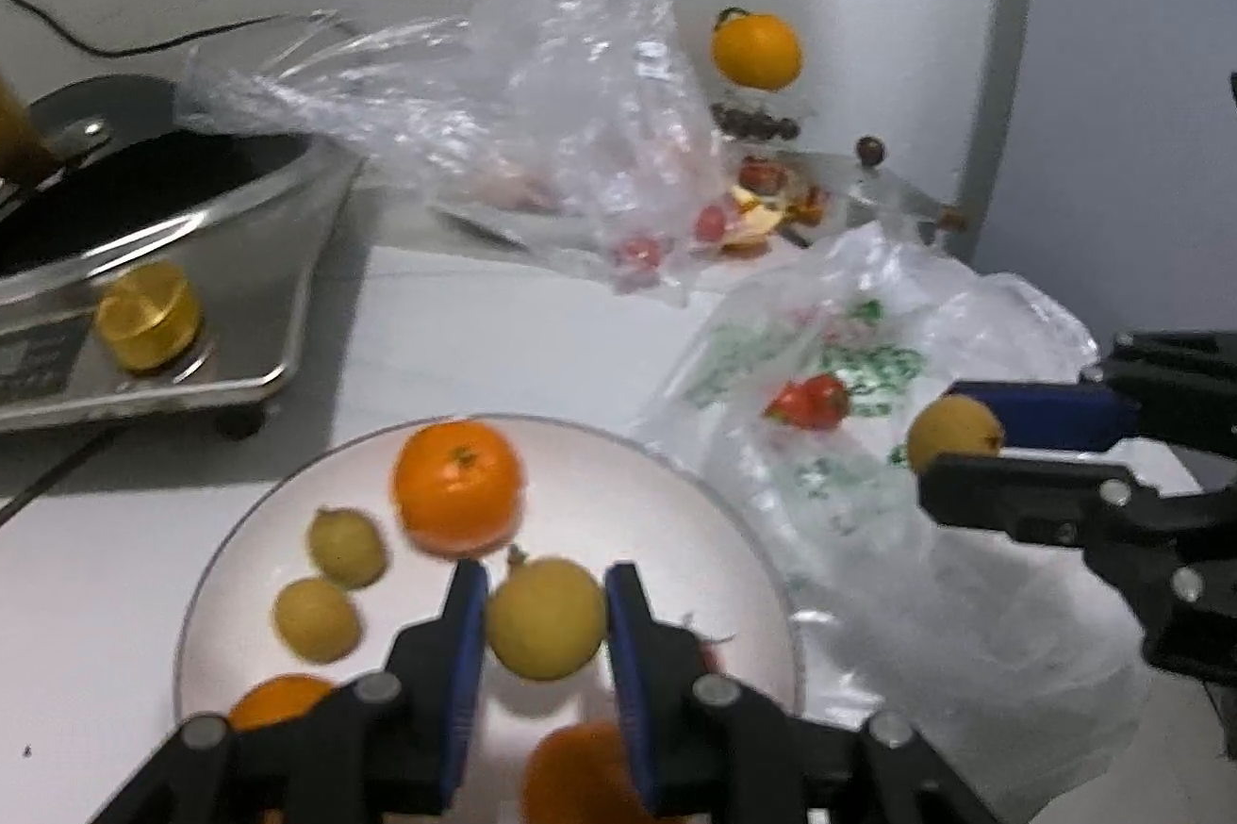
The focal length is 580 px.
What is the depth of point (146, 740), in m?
0.14
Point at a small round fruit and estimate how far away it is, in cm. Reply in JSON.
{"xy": [546, 622], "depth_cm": 10.2}
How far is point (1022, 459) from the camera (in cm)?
9.1
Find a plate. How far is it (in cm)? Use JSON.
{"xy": [744, 545], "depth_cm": 16.9}
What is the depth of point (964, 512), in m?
0.10
